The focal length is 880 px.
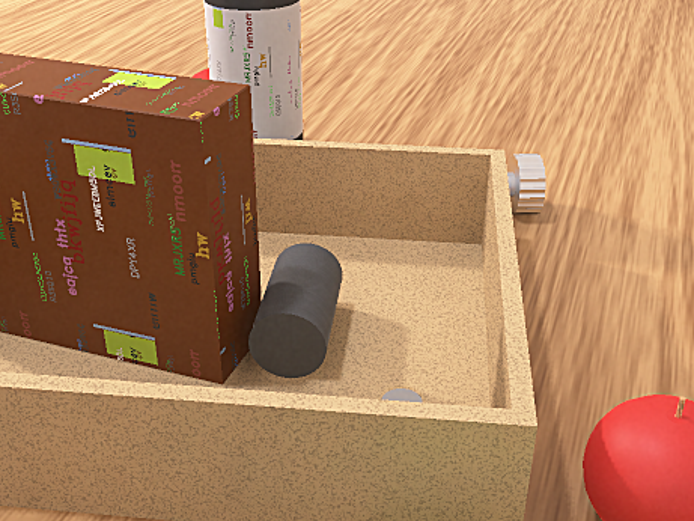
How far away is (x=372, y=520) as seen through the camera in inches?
16.09

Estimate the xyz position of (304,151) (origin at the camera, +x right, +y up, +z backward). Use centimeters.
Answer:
(-3.0, 7.9, -63.5)

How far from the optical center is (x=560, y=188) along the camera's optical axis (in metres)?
0.75

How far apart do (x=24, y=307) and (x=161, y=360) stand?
0.308 feet

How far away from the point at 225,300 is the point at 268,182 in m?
0.18

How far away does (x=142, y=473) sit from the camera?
410 millimetres

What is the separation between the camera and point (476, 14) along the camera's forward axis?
4.085ft

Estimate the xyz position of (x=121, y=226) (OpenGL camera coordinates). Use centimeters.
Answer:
(-12.2, 1.8, -47.8)

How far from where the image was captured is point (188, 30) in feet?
3.81

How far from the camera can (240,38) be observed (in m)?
0.68

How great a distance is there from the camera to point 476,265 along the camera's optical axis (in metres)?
0.63

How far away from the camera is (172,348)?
50.9 centimetres
